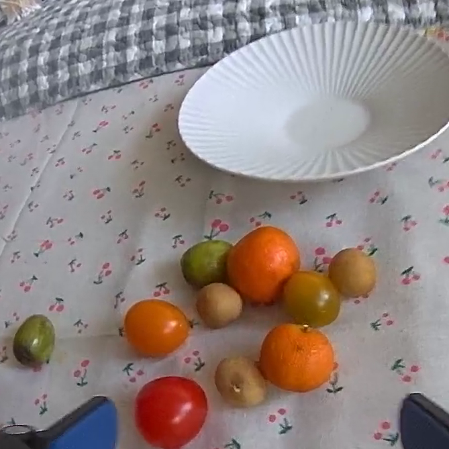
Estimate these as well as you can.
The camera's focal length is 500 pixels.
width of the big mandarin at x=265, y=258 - 0.036 m.
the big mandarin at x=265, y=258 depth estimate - 0.276 m.
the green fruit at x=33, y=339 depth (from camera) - 0.300 m.
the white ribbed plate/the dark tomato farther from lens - The white ribbed plate.
